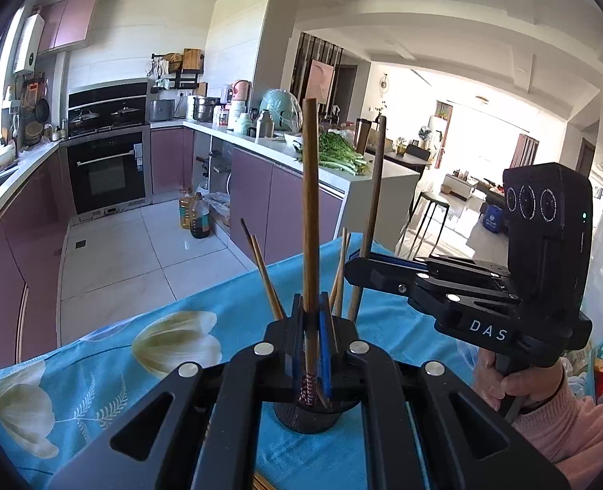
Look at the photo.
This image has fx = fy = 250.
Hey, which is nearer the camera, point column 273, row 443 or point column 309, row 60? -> point column 273, row 443
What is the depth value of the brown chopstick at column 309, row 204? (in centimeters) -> 9.9 cm
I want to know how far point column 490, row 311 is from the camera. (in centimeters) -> 8.8 cm
